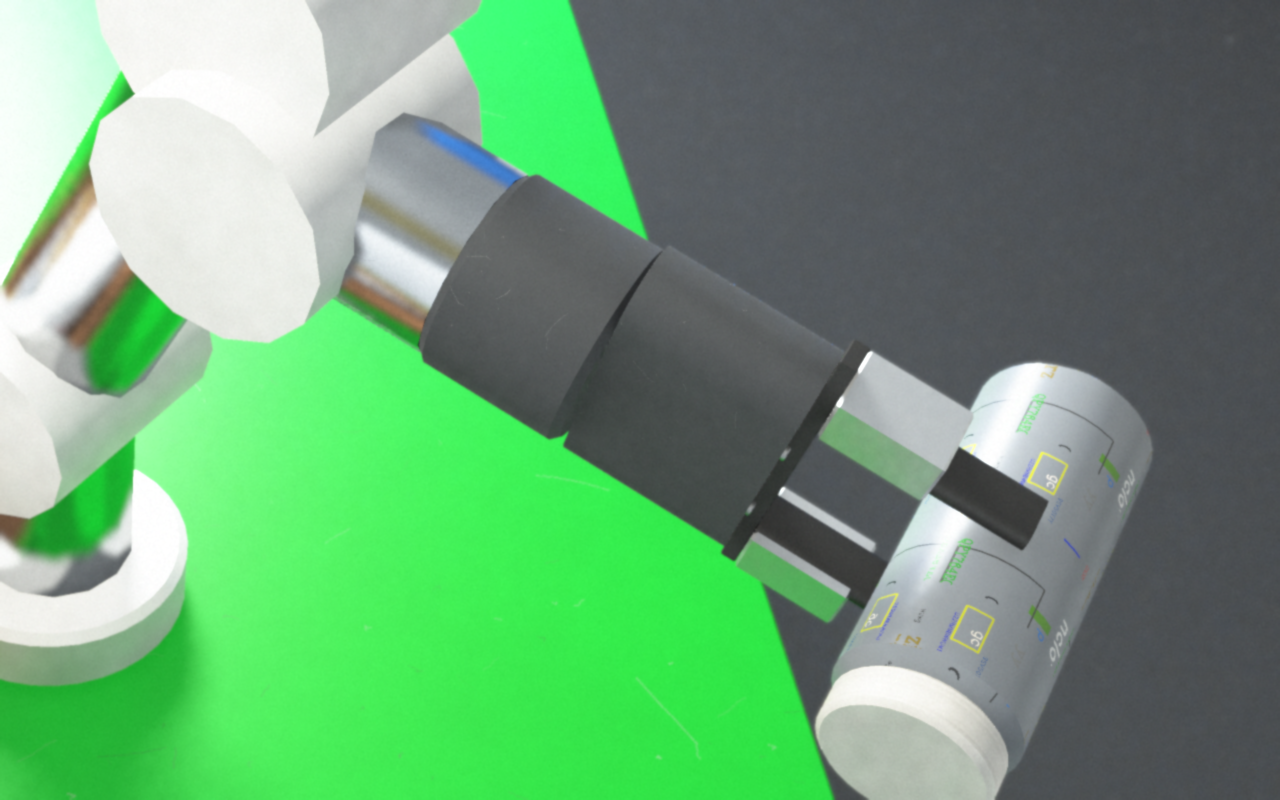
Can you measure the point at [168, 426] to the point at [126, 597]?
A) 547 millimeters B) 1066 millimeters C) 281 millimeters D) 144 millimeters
D
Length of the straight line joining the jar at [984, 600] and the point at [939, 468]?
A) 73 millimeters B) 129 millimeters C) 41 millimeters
C
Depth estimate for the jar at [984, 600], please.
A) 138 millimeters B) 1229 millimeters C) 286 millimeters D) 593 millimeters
D
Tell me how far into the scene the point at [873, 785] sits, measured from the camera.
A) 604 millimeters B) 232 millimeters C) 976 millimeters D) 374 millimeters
A
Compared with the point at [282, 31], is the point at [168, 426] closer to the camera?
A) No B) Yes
A
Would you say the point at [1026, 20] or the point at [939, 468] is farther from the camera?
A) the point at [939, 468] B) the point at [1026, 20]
B
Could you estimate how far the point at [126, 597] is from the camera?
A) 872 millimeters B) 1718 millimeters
A
